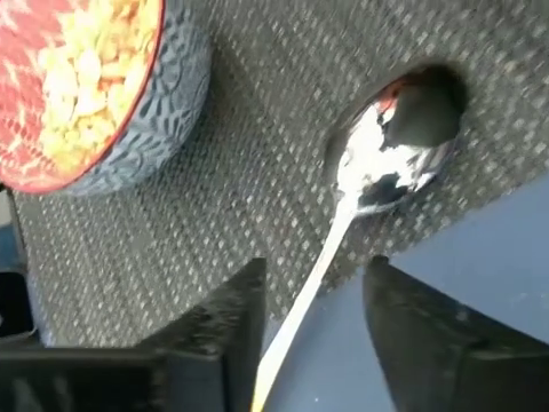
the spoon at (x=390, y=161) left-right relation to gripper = right
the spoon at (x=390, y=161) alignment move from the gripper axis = right 2.5 cm; up 2.8 cm
